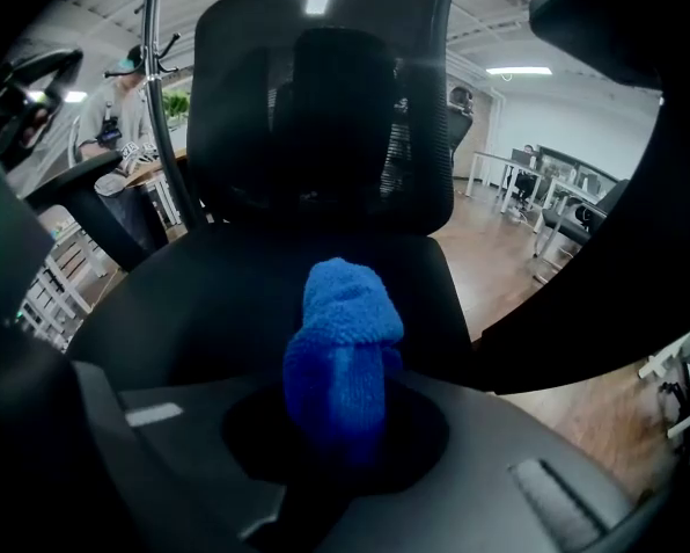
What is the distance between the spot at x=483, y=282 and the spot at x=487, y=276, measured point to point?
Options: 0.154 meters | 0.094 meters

0.094 meters

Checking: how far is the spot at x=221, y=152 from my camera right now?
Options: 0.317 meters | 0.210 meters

0.210 meters

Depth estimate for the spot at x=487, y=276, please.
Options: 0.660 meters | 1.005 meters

1.005 meters

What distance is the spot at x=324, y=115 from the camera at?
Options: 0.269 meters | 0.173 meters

0.173 meters

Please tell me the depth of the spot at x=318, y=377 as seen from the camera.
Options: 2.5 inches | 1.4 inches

2.5 inches

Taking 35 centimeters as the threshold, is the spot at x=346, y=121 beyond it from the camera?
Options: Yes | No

No

